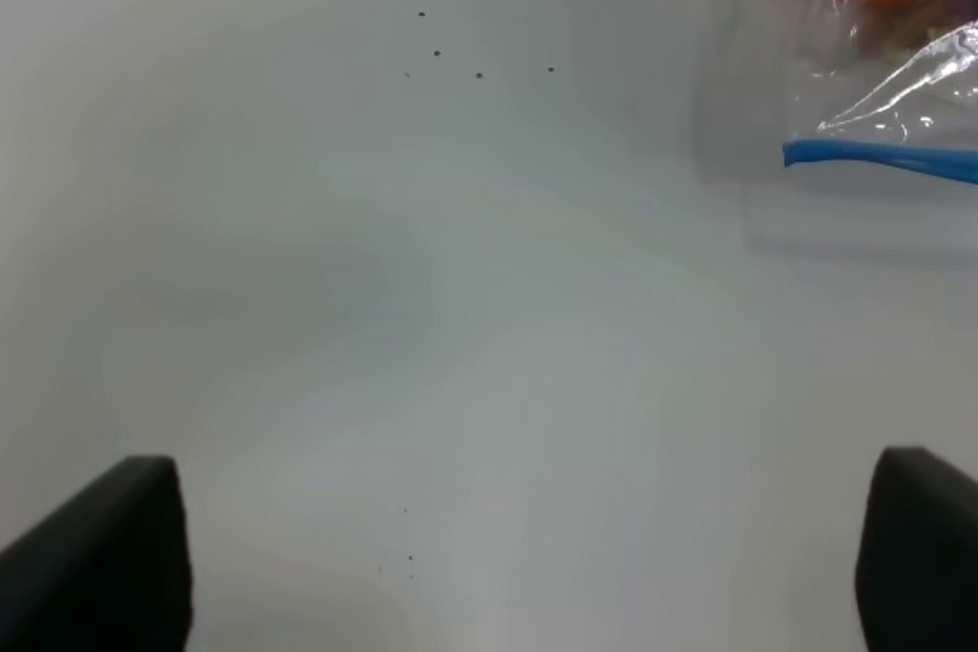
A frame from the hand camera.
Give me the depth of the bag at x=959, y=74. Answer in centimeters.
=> 46.7 centimeters
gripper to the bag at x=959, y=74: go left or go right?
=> right
